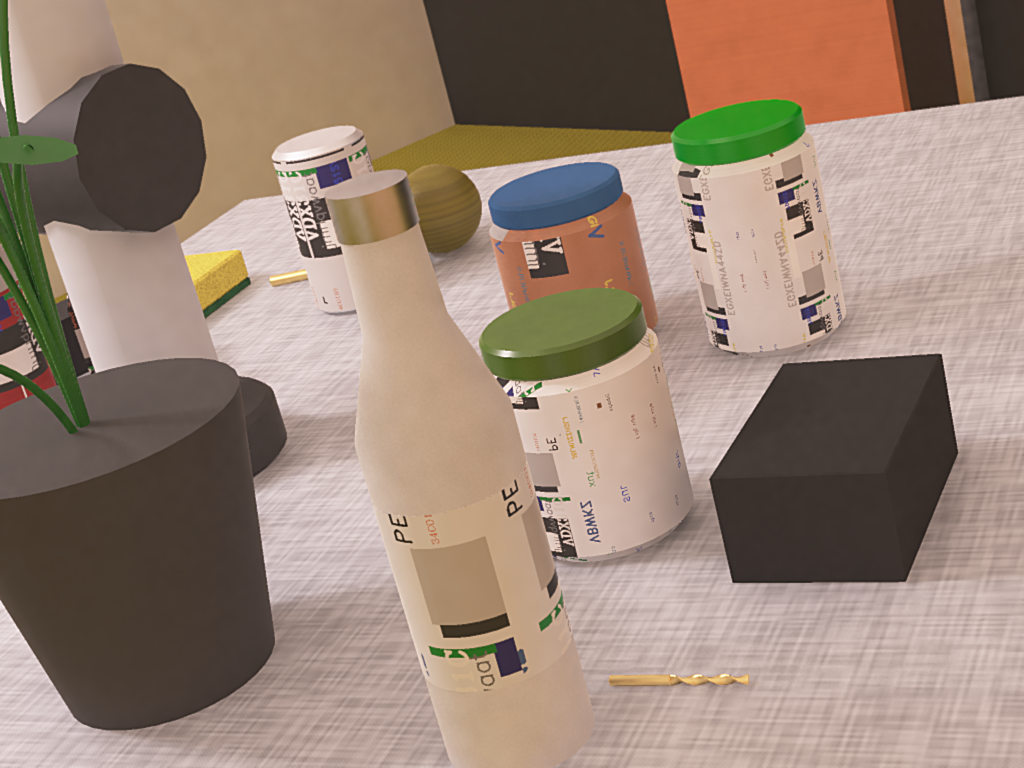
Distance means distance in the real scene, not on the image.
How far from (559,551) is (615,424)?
2.76 inches

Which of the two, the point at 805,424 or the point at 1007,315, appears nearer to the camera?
the point at 805,424

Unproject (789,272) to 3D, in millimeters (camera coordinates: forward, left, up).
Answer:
(980, -153, 61)

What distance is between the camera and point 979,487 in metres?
0.80

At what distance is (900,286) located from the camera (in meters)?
1.06

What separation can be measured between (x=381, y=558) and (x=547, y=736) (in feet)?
0.75

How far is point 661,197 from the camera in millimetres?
1347

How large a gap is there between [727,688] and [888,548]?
0.10 m

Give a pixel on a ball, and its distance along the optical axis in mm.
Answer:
(445,206), 1310 mm

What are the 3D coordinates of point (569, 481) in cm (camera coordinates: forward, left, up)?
(80.6, -2.6, -4.4)

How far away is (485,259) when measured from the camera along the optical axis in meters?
1.31

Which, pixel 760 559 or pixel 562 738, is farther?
pixel 760 559

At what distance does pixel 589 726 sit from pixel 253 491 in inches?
7.89

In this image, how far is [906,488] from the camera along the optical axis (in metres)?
0.75

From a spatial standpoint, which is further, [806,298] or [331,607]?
[806,298]

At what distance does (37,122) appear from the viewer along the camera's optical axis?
0.95 meters

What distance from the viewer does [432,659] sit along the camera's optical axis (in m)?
0.67

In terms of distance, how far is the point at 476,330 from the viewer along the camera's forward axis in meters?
1.17
